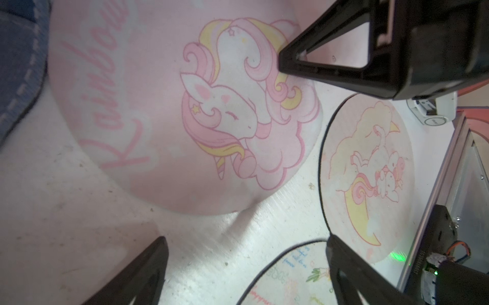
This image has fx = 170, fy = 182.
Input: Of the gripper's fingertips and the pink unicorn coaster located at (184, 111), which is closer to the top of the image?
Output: The pink unicorn coaster located at (184, 111) is closer to the top edge than the gripper's fingertips.
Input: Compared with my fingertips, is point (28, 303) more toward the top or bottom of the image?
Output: Point (28, 303) is nearer the bottom of the image than the fingertips.
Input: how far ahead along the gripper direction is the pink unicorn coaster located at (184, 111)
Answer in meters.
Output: Estimated 0.05 m.
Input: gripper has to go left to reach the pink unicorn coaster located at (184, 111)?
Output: yes
